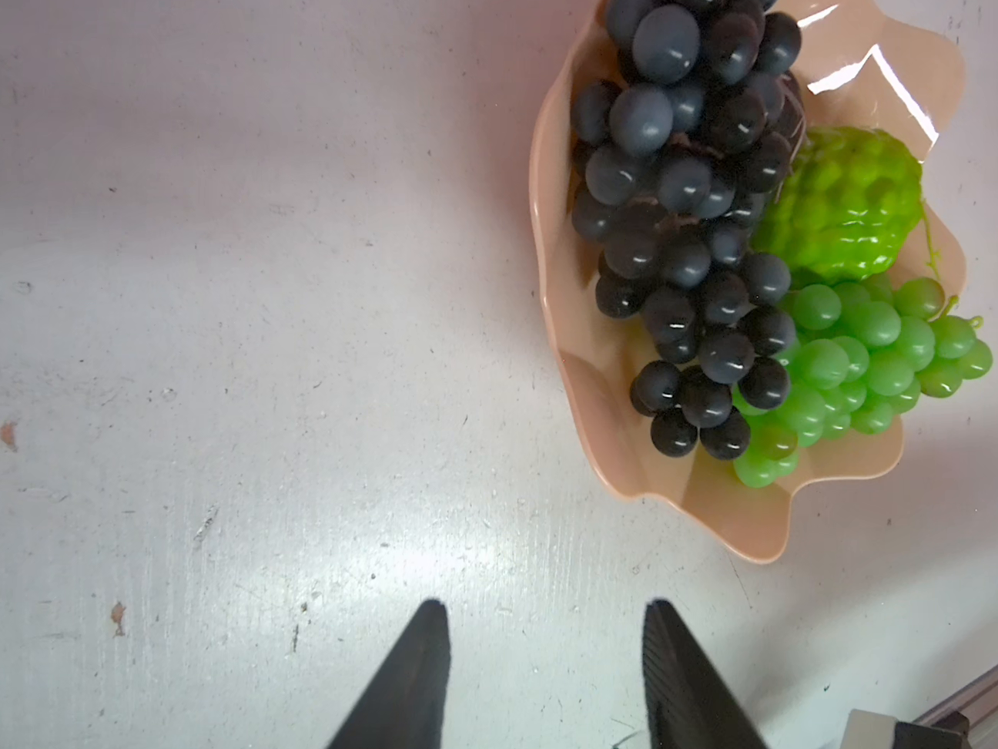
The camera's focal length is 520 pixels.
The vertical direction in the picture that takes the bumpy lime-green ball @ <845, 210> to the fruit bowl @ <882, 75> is up.
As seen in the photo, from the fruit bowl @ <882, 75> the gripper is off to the left.
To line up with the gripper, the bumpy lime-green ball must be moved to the left in this image.
